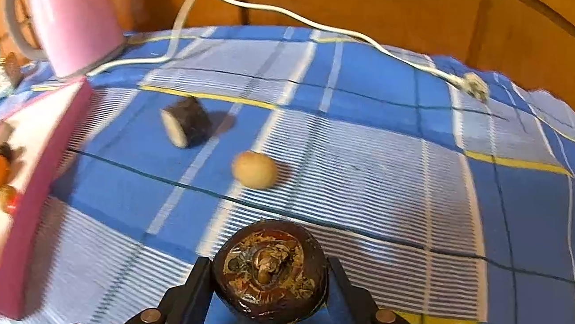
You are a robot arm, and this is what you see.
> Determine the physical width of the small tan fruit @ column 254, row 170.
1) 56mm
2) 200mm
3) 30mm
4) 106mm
3
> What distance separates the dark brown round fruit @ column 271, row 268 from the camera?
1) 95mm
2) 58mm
1
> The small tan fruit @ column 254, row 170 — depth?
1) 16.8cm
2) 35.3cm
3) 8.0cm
1
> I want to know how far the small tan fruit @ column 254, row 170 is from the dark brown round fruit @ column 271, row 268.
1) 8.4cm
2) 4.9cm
1
